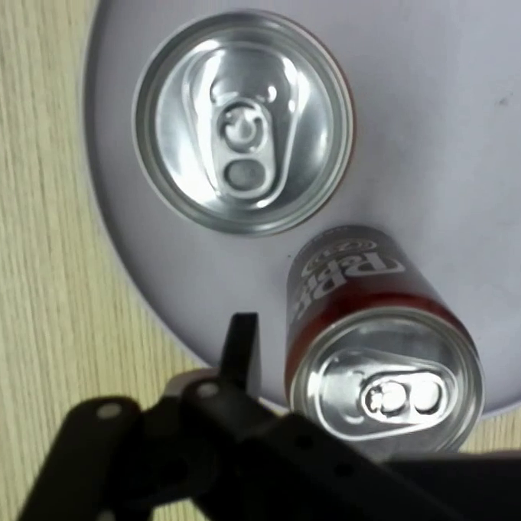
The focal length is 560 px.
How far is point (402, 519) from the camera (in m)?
0.07
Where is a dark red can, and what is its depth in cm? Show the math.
Location: (382, 360)
Opposite edges: (287, 341), (472, 341)
Apparent size = 472 − 287 = 185 px
Actual size ≈ 5.2 cm
Depth = focal length × actual size ÷ apparent size = 560 × 5.2 ÷ 185 = 15.7 cm
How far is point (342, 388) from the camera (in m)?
0.15
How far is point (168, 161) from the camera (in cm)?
13.9
